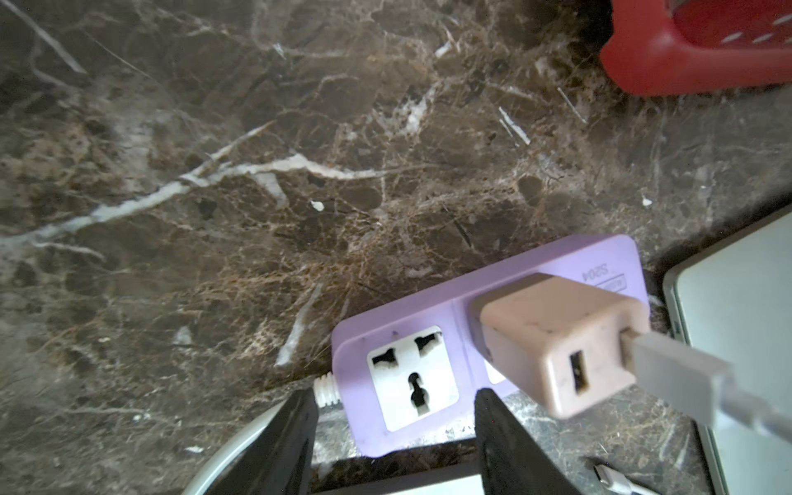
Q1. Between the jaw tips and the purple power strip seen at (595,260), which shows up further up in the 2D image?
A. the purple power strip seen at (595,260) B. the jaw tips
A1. A

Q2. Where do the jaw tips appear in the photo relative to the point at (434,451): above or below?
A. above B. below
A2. A

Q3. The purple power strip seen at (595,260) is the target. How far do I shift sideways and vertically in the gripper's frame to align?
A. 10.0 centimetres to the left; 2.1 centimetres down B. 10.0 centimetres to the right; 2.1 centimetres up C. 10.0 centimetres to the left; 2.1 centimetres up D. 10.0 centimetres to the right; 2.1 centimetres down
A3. B

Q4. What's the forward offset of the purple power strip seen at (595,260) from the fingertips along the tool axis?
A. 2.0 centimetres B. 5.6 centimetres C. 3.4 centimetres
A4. B

